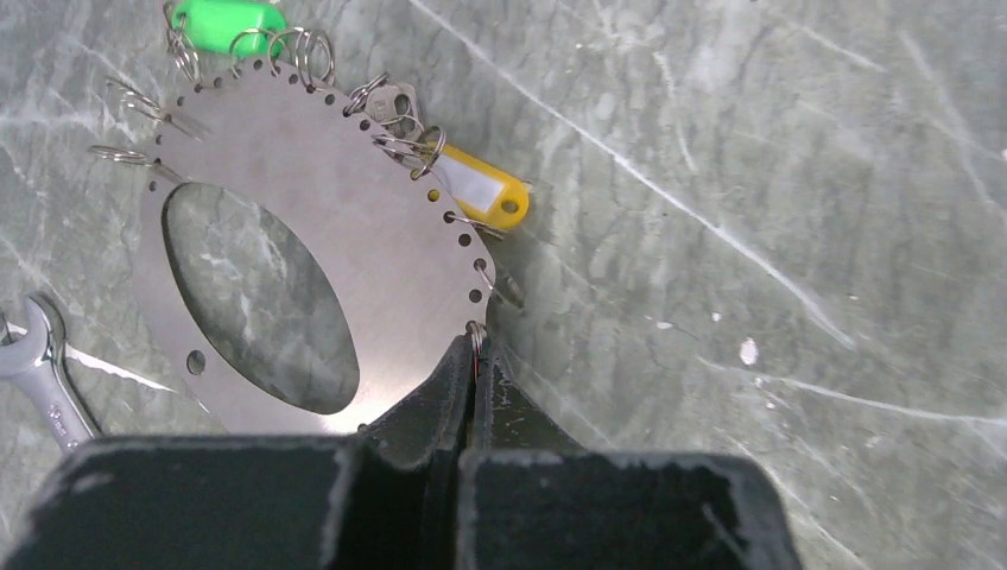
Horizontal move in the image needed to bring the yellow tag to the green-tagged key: left.
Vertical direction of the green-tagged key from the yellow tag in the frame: up
